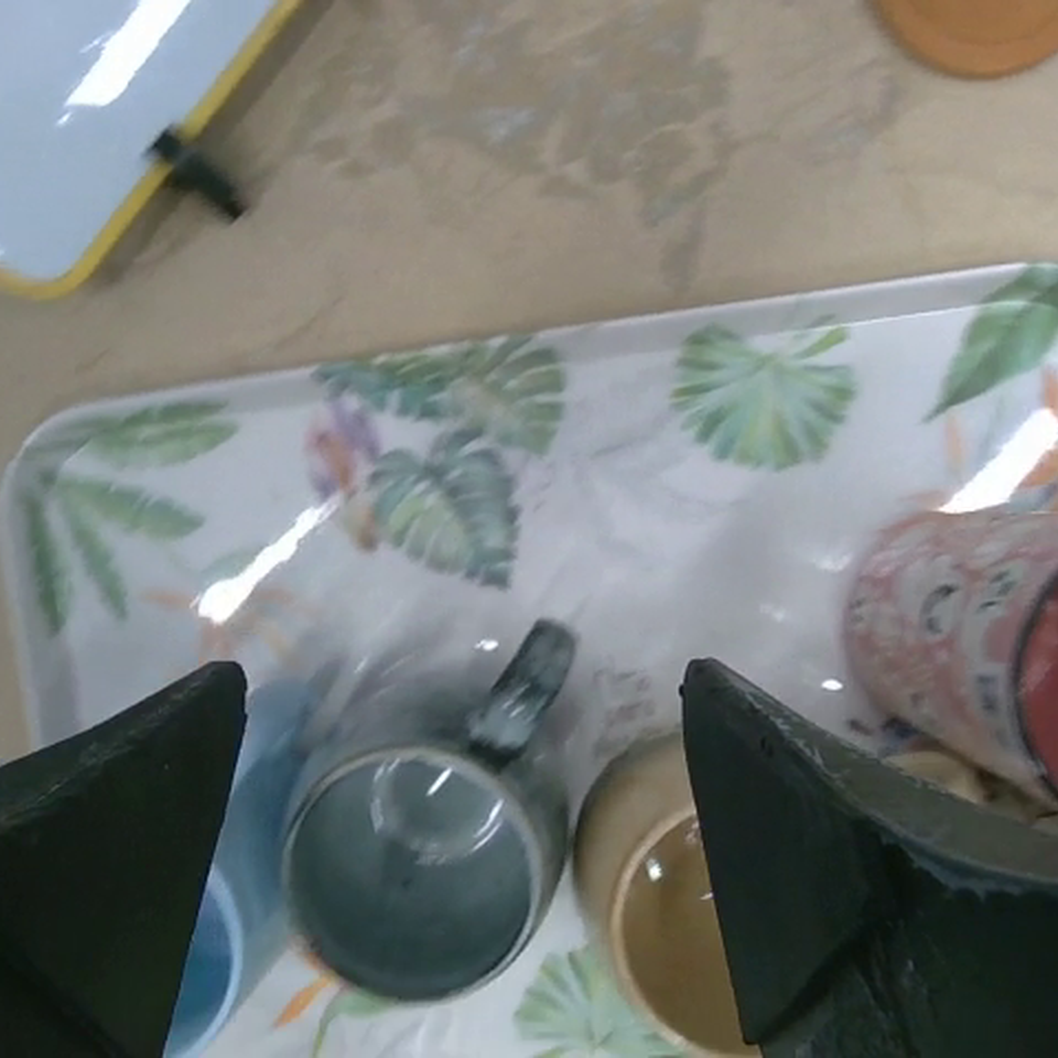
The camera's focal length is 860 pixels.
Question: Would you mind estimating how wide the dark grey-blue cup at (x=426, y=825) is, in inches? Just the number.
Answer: 3.4

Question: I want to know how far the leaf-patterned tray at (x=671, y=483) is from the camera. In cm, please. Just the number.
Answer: 33.6

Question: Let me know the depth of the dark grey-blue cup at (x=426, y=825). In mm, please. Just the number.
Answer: 338

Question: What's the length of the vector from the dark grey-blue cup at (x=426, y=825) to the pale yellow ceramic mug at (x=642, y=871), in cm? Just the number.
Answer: 10.9

